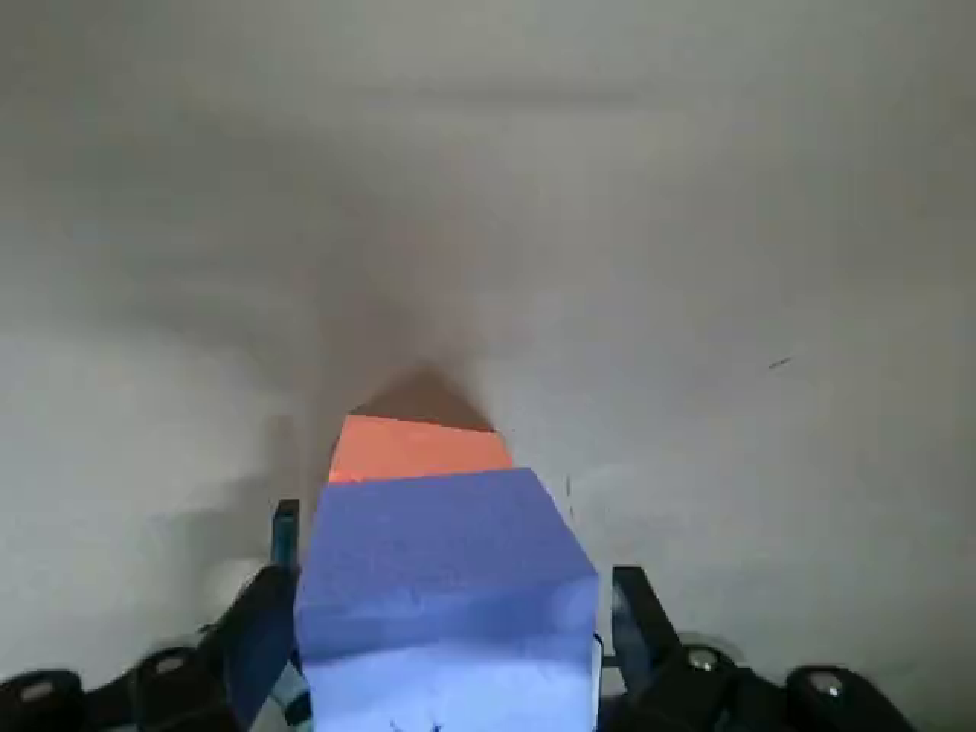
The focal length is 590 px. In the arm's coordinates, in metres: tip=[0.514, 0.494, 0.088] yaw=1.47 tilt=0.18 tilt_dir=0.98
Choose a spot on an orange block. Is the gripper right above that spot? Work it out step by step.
Orange block: at (417, 449)
Where the gripper would land: (457, 575)
Error right in the picture ~ -0.008 m
Error up in the picture ~ 0.018 m
Picture right, in the arm's axes = (cos(yaw), sin(yaw)) = (cos(1.47), sin(1.47)) = (0.101, 0.995)
Picture up, in the arm's axes = (-sin(yaw), cos(yaw)) = (-0.995, 0.101)
Move = error right * picture right + error up * picture up = -0.008 * (0.101, 0.995) + 0.018 * (-0.995, 0.101) = (-0.019, -0.006) m
Target = tip + move = (0.514, 0.494) + (-0.019, -0.006) = (0.495, 0.488) m
Distance to move = sqrt((-0.019)**2 + (-0.006)**2) = 0.01992 m
Lined up (within 0.02 m)? 0.01992 < 0.02, so yes
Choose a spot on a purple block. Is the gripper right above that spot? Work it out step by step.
Purple block: at (441, 572)
Where the gripper would land: (457, 575)
Error right in the picture ~ -0.006 m
Error up in the picture ~ 0.021 m
Picture right, in the arm's axes = (cos(yaw), sin(yaw)) = (cos(1.47), sin(1.47)) = (0.101, 0.995)
Picture up, in the arm's axes = (-sin(yaw), cos(yaw)) = (-0.995, 0.101)
Move = error right * picture right + error up * picture up = -0.006 * (0.101, 0.995) + 0.021 * (-0.995, 0.101) = (-0.022, -0.004) m
Target = tip + move = (0.514, 0.494) + (-0.022, -0.004) = (0.492, 0.490) m
Distance to move = sqrt((-0.022)**2 + (-0.004)**2) = 0.022 m
Lined up (within 0.02 m)? 0.022 >= 0.02, so no
